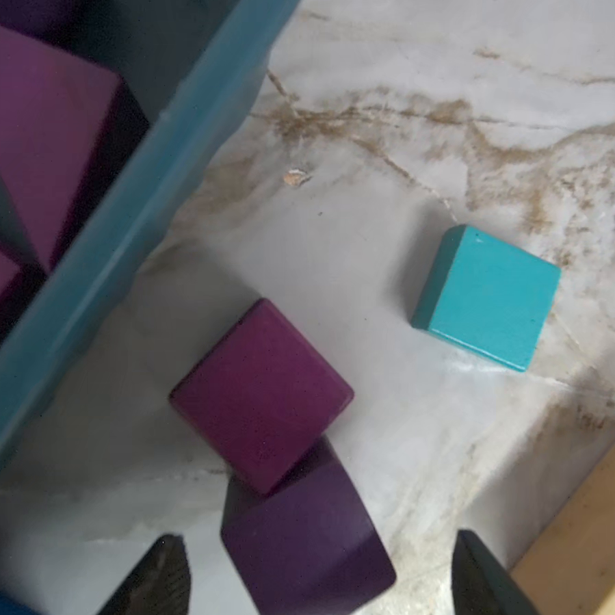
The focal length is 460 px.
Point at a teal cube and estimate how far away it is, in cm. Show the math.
Pixel: (486, 297)
Edges: (466, 348), (510, 244)
Span in pixels = √((510 − 466)² + (348 − 244)²) = 113 px
True span ≈ 2.8 cm
Depth = focal length × true span / span in pixels = 460 × 2.8 / 113 = 11.4 cm
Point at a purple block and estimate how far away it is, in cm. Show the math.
Pixel: (299, 537)
Edges: (239, 575), (366, 510)
Span in pixels = √((366 − 239)² + (575 − 510)²) = 143 px
True span ≈ 2.9 cm
Depth = focal length × true span / span in pixels = 460 × 2.9 / 143 = 9.3 cm
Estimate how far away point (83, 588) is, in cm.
11.6
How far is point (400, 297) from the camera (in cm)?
13.0
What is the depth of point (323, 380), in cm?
10.1
